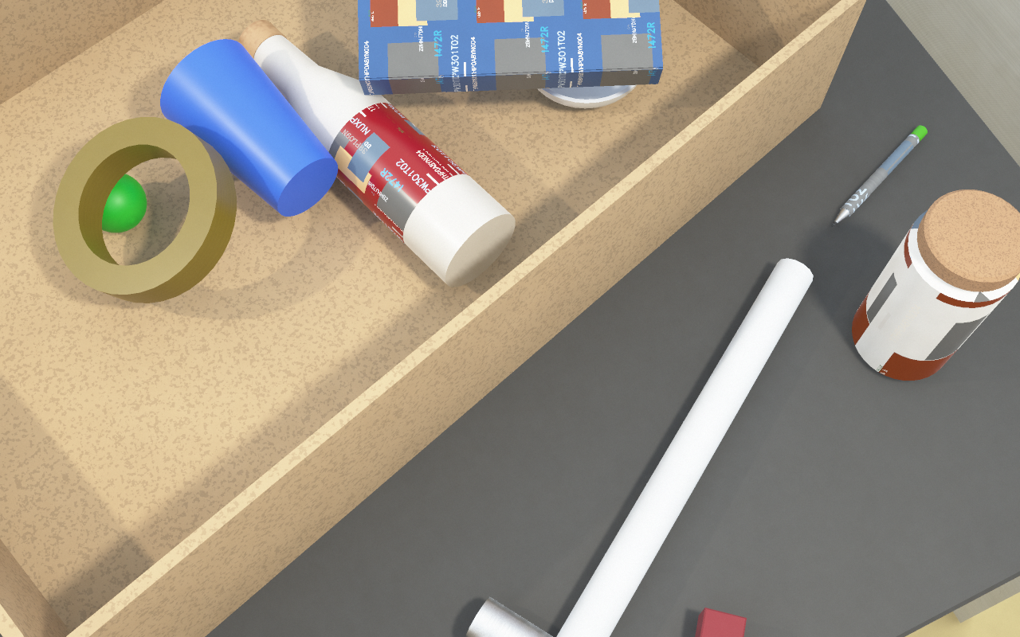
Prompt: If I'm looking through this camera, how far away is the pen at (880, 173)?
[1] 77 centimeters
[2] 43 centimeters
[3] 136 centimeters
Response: [1] 77 centimeters

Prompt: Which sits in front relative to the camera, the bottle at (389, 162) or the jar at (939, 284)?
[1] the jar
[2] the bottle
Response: [1] the jar

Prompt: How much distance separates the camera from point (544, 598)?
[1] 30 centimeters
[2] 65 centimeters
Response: [2] 65 centimeters

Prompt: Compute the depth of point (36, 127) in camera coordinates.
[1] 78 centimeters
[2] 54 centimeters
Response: [1] 78 centimeters

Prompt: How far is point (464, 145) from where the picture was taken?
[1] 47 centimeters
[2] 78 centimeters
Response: [2] 78 centimeters

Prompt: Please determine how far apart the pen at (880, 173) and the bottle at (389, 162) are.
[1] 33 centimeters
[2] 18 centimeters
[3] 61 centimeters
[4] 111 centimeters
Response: [1] 33 centimeters

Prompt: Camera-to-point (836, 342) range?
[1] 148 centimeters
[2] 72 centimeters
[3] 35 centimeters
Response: [2] 72 centimeters

